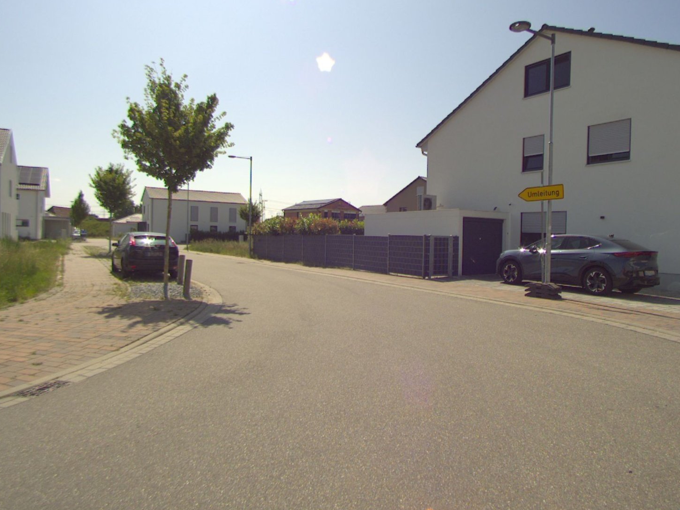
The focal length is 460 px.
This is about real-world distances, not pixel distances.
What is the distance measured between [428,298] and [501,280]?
5088 mm

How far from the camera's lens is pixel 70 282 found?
43.6 ft

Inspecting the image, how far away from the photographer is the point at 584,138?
1593 centimetres

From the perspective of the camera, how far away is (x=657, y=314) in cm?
868

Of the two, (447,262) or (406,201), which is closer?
(447,262)

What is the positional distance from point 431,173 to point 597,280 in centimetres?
1139

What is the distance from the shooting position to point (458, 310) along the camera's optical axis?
31.0 ft

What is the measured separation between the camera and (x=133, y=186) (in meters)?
30.1

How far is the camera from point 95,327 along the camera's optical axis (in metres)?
7.56

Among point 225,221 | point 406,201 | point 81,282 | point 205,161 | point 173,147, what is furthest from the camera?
point 225,221

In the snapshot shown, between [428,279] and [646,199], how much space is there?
284 inches

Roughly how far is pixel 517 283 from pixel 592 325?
252 inches

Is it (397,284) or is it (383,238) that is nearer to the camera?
(397,284)

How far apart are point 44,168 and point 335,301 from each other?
212 ft

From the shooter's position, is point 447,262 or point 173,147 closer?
point 173,147

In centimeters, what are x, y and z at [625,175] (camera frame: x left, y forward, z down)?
(-933, 1479, -249)

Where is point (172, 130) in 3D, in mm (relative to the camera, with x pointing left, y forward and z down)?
(4230, 11772, -3040)

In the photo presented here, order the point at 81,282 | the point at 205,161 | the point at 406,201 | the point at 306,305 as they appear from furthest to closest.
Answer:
the point at 406,201 → the point at 81,282 → the point at 205,161 → the point at 306,305

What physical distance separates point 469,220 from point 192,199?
57.3 meters

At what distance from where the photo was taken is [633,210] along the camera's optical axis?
14632mm

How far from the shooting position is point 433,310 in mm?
9564

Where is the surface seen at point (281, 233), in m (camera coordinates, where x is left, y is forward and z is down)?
(3.34, 26.53, -1.19)

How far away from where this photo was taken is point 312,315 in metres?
9.05
